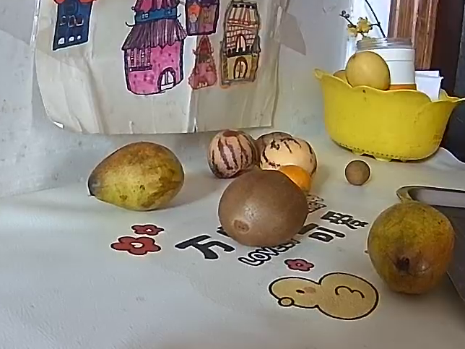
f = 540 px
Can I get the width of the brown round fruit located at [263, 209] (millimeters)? It measures about 61 mm.
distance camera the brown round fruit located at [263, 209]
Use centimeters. It's roughly 34.6 cm from the lens.
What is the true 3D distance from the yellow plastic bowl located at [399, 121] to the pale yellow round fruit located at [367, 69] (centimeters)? About 7.8 cm.
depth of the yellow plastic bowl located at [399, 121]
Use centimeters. The camera is 63.5 cm from the yellow plastic bowl located at [399, 121].
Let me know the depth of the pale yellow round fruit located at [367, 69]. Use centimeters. I'd estimate 61.2 cm.
